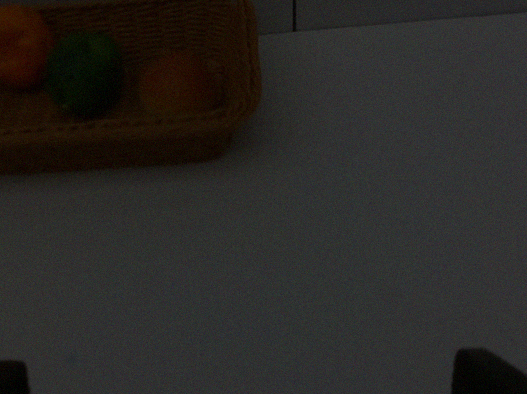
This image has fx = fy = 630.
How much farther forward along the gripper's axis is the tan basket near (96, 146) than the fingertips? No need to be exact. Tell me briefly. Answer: The tan basket near (96, 146) is 15 inches ahead.
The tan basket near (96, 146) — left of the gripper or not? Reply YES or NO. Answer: YES
